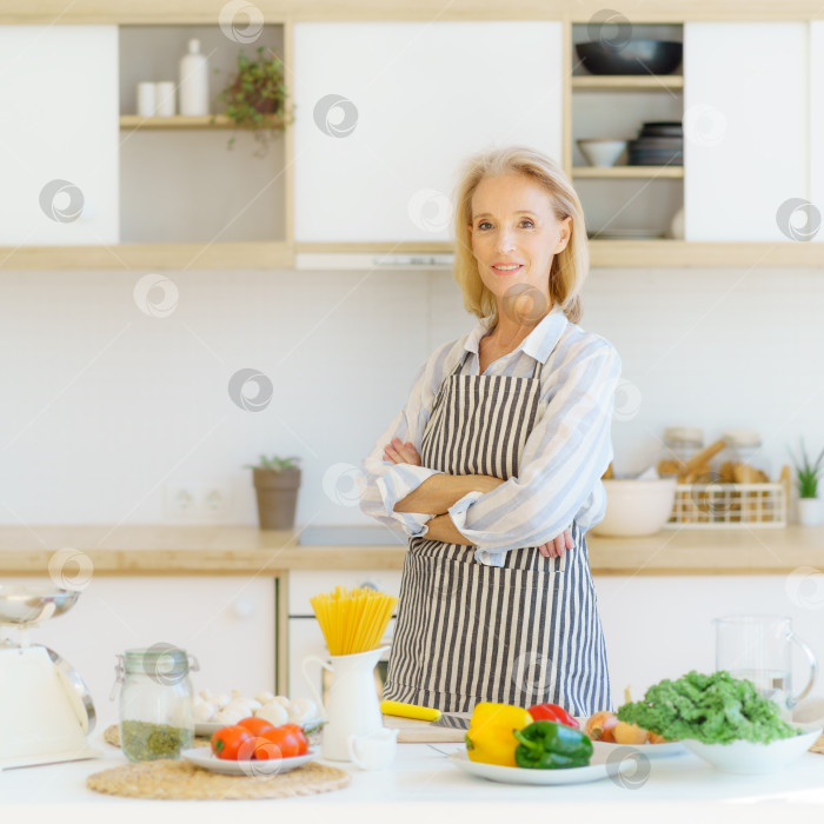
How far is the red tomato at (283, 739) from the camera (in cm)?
257.5
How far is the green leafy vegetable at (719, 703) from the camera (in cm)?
254.9
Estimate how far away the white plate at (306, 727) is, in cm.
271.0
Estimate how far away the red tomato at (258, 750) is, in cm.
255.9
